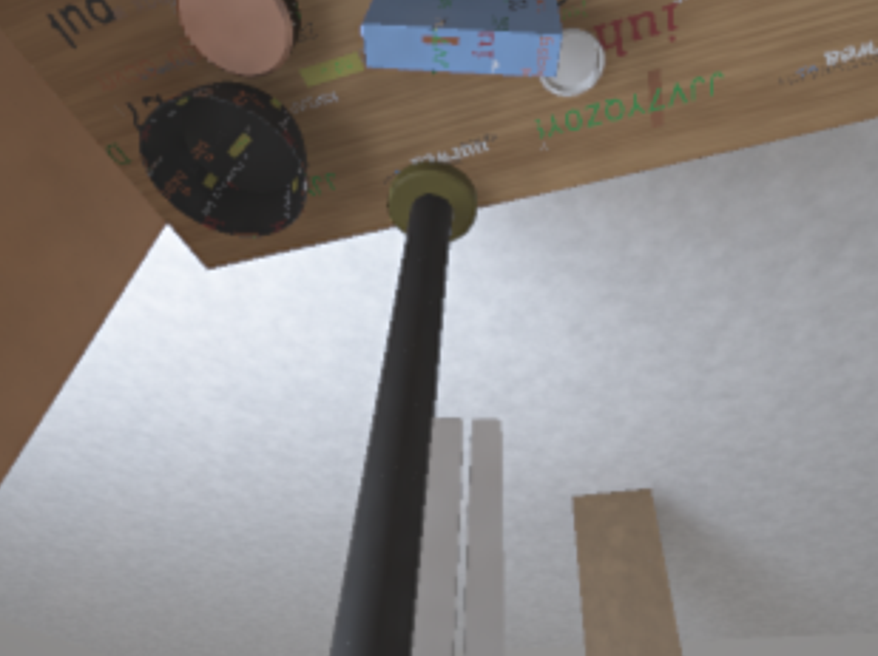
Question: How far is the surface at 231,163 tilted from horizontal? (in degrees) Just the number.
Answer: 0

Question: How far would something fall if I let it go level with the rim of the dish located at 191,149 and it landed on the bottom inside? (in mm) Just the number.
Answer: 52

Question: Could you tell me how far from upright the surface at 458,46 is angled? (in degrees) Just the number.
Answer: 89

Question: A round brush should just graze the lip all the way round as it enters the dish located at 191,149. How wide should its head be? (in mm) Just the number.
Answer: 136

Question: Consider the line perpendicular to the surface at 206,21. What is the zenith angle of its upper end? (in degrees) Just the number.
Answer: 0

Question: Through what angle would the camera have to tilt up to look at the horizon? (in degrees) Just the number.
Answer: 42

